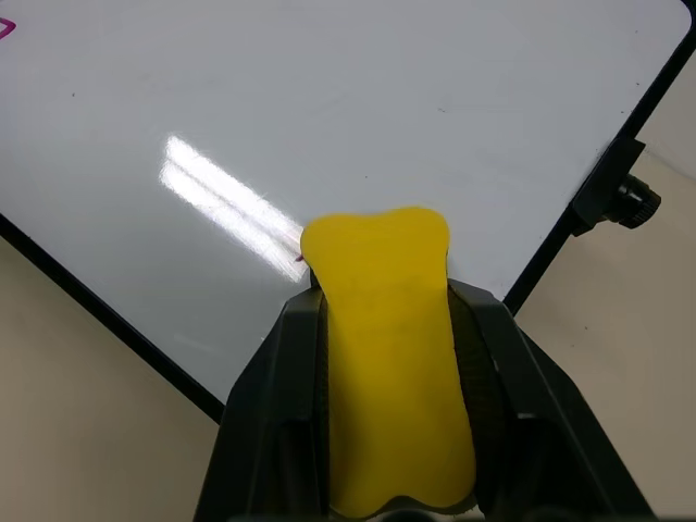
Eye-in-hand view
Operator: Let me check the distance from the surface at 502,48 to the surface at 30,17. Report lengths in metres. Tell me briefly.
Robot: My estimate is 0.14 m.
Operator: Which of these is closer to the viewer: the surface at 510,368 or the surface at 30,17? Tell me briefly.
Robot: The surface at 510,368 is the nearer one.
Operator: Along the viewing direction, how far away is the surface at 119,127 in metres? Tell me briefly.
Robot: It's about 0.12 m away.
Operator: Roughly how far is the surface at 632,40 from the surface at 197,98 in the actual scene in metres? Tell me briefly.
Robot: 0.13 m or so.
Operator: does the camera sit more than 0.092 m from the surface at 632,40
Yes or no?
Robot: yes
